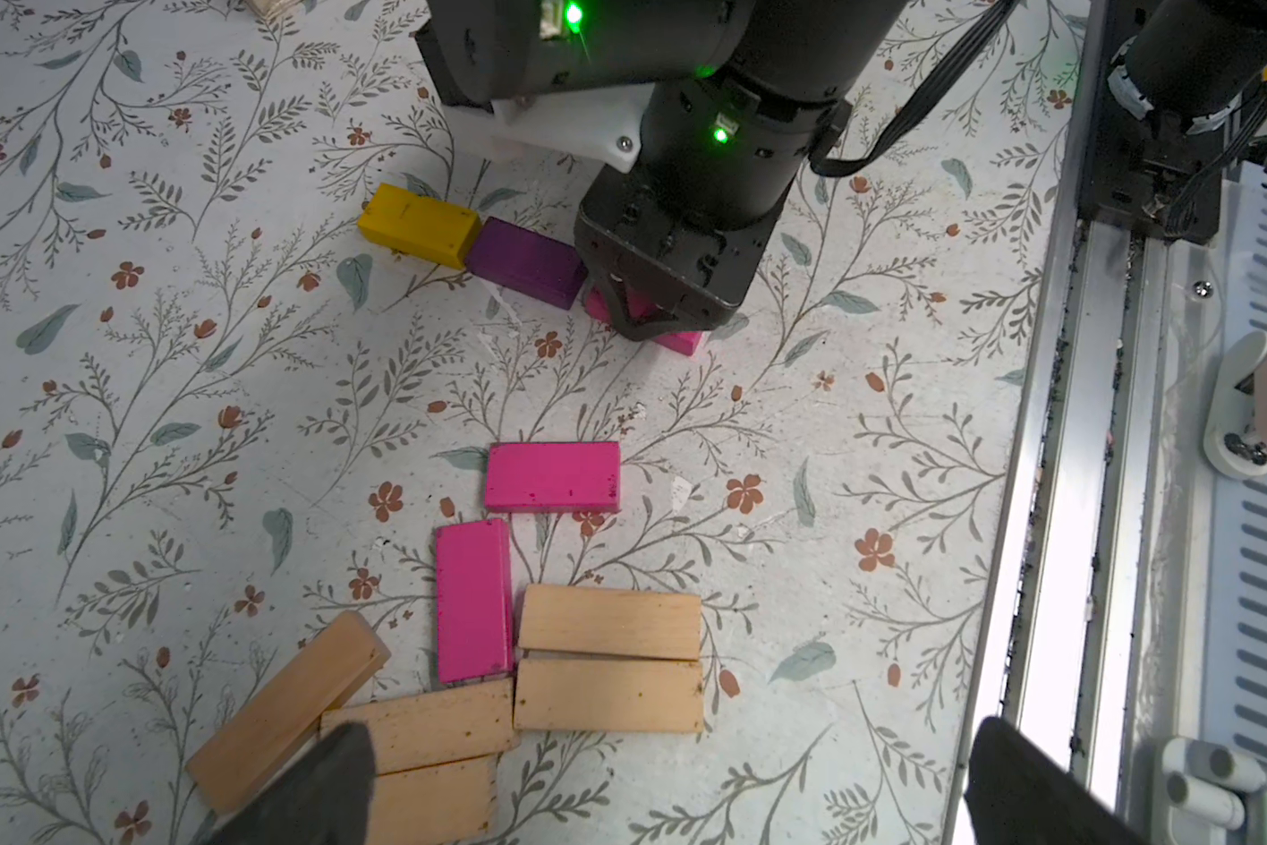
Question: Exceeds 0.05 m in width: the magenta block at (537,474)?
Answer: no

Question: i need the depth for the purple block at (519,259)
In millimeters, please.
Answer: 313 mm

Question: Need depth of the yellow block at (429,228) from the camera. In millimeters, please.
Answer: 320 mm

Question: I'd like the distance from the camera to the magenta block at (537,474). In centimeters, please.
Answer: 27.3 cm

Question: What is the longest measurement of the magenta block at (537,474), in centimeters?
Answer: 6.0 cm

